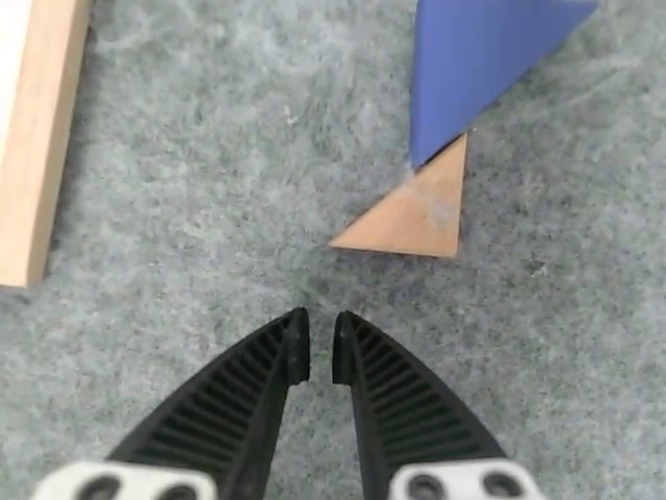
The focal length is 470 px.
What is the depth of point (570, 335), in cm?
14.6
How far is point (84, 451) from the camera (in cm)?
13.2
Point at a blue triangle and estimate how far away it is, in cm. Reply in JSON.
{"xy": [468, 63], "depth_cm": 12.7}
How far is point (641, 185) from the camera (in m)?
0.145
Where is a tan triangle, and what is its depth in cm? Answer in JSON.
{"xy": [416, 214], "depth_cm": 12.8}
